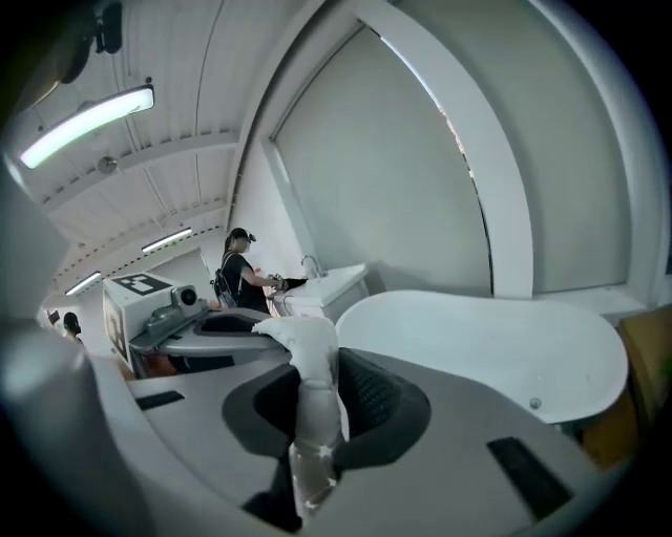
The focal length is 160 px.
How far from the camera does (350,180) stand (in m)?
1.109

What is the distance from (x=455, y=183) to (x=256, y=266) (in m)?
2.276

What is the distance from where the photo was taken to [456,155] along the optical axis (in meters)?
0.602

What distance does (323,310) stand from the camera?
2.934 ft

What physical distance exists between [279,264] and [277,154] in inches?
55.10

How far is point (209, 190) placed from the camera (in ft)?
7.108

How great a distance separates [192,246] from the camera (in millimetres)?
3500

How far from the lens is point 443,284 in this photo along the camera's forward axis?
942mm

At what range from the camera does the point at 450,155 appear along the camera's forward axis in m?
0.620

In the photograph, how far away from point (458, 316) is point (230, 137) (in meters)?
2.654

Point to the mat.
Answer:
(306, 351)

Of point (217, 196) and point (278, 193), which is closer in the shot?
point (278, 193)

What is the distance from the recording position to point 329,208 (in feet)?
4.500

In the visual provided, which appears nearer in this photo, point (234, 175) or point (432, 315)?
point (432, 315)

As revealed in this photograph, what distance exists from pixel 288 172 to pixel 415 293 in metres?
1.687

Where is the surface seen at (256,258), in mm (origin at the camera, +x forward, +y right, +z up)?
(2080, -1084, 145)

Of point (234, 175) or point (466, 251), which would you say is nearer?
point (466, 251)

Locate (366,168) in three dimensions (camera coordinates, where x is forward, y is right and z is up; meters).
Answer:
(0.978, 0.224, 0.696)
